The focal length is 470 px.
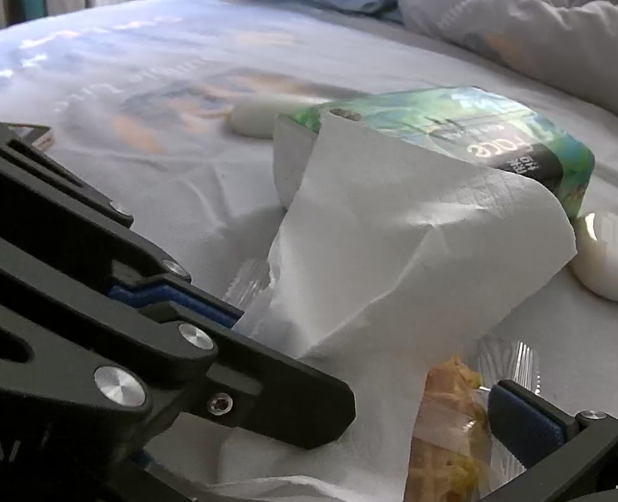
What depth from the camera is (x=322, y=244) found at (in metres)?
0.11

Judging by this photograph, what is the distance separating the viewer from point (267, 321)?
107 millimetres

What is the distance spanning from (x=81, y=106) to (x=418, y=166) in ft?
1.03

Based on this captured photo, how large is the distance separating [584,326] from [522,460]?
0.11 m

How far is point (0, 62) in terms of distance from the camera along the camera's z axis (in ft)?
1.57

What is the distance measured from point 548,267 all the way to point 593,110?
1.713ft

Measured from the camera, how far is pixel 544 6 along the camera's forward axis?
0.52 meters

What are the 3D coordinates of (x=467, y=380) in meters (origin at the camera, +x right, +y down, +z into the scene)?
(0.050, 0.041, 0.142)

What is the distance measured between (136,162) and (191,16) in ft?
1.94

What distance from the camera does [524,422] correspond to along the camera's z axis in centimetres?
9.9

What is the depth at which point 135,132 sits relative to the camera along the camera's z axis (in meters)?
0.30

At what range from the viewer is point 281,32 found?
2.008 feet

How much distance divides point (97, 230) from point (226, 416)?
4.8cm

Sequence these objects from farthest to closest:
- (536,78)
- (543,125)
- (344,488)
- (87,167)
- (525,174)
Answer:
1. (536,78)
2. (87,167)
3. (543,125)
4. (525,174)
5. (344,488)

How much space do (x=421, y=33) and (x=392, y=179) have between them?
27.00 inches

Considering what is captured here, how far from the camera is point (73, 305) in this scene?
67mm

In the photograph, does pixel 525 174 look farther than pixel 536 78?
No

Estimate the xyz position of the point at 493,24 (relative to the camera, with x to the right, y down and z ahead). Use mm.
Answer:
(246, -312, 565)

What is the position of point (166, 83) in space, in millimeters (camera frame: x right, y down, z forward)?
(-122, -143, 378)

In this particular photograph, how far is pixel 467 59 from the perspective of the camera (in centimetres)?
58.4

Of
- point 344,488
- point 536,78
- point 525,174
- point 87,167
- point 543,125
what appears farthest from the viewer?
point 536,78

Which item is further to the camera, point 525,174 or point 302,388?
point 525,174

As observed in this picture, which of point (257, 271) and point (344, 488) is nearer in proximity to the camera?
point (344, 488)
